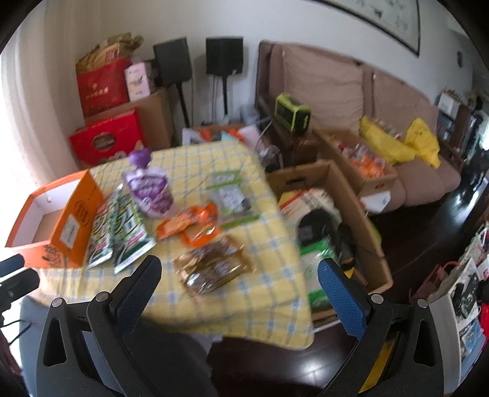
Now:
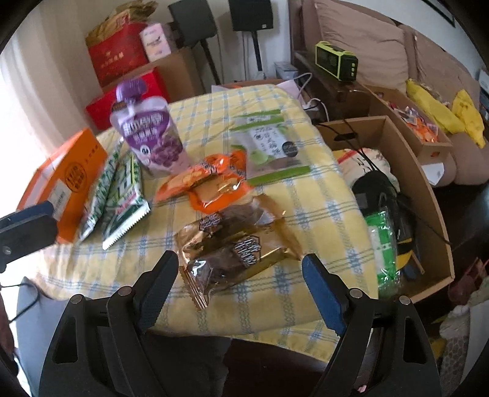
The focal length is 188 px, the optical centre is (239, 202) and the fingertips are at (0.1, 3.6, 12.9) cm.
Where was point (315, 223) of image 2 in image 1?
[261, 251]
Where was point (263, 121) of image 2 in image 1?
[229, 181]
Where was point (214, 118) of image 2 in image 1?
[191, 173]
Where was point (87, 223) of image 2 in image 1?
[101, 253]
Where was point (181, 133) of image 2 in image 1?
[171, 188]
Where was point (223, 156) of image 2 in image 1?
[202, 208]
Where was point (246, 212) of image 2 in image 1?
[220, 246]
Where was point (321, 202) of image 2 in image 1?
[266, 238]
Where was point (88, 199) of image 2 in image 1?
[95, 233]
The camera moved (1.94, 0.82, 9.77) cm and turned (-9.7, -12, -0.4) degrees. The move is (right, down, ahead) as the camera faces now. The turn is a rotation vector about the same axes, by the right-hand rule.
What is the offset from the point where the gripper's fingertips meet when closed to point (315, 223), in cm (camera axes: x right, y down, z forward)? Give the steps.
Same point in image 1: (261, 251)
Lens distortion: too large to triangulate
Depth by eye ≈ 14.6 cm
Right of the camera ≈ 6.2 cm
Down from the camera ≈ 1.7 cm
From the fingertips = (right, down, depth) − fingertips = (6.2, 1.7, 14.6) − (0.1, 3.6, 12.9) = (6.1, -1.9, 1.7) cm
Is that point where the fingertips would close? no
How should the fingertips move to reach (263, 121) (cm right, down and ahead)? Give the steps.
Same point in image 1: (229, 181)
Lens distortion: too large to triangulate
Depth by eye ≈ 20.8 cm
Right of the camera ≈ 2.8 cm
Down from the camera ≈ -9.7 cm
From the fingertips = (right, down, depth) − fingertips = (2.8, -9.7, 20.8) − (0.1, 3.6, 12.9) = (2.7, -13.3, 7.9) cm
Is that point where the fingertips would close? no
